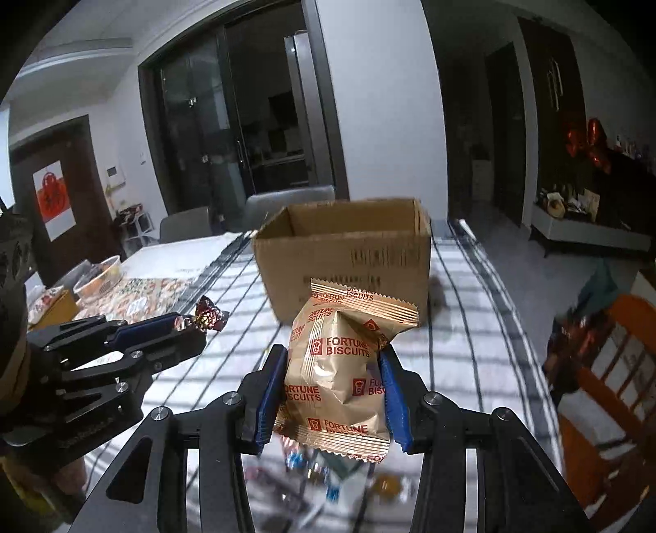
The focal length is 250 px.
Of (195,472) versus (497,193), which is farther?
(497,193)

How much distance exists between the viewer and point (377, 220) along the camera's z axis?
41.2 centimetres

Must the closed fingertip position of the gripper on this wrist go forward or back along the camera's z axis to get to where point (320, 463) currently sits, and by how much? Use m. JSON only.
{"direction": "forward", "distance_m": 0.080}

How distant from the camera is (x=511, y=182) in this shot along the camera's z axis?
7.243 ft

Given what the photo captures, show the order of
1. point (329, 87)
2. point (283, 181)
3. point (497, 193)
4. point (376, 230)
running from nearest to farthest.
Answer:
point (376, 230) → point (329, 87) → point (497, 193) → point (283, 181)

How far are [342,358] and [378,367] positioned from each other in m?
0.020

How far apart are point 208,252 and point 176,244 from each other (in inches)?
11.95

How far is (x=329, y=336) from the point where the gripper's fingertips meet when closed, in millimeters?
34

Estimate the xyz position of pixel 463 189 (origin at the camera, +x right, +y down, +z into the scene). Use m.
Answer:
(1.843, -1.304, 3.016)

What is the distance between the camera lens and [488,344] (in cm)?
29.5

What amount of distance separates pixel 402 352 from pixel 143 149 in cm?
237.4

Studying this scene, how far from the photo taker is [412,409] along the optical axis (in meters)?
0.071

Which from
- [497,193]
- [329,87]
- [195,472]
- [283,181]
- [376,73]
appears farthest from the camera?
[283,181]

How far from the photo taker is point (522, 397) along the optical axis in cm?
21.3

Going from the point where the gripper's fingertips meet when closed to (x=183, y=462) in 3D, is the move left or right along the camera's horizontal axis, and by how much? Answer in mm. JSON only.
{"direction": "left", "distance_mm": 47}

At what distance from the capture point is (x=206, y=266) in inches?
25.84

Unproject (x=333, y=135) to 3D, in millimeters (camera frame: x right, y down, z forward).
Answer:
(12, -829, 1255)

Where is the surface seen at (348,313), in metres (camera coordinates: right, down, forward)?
(0.007, 0.013, 0.106)

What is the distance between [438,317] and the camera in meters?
0.359

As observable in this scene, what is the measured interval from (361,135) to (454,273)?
1114mm

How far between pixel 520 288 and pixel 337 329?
183.7 cm

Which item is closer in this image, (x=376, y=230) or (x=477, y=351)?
(x=477, y=351)

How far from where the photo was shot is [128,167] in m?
1.575

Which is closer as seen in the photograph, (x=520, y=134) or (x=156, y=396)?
(x=156, y=396)

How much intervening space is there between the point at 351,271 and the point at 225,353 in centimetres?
23.4

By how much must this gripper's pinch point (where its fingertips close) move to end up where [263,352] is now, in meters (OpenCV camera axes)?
(-0.103, 0.067, 0.227)

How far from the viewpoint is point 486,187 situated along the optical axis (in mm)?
2783
